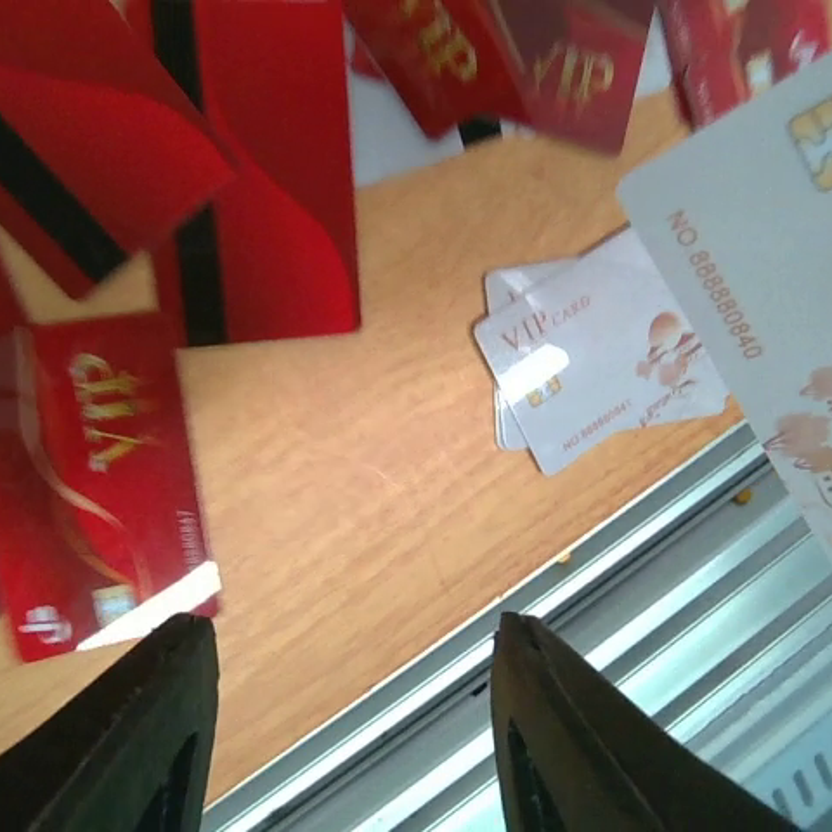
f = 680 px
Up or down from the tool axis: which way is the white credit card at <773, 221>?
Up.

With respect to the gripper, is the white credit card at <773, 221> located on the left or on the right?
Right.

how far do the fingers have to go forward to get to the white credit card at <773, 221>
2.5 centimeters.

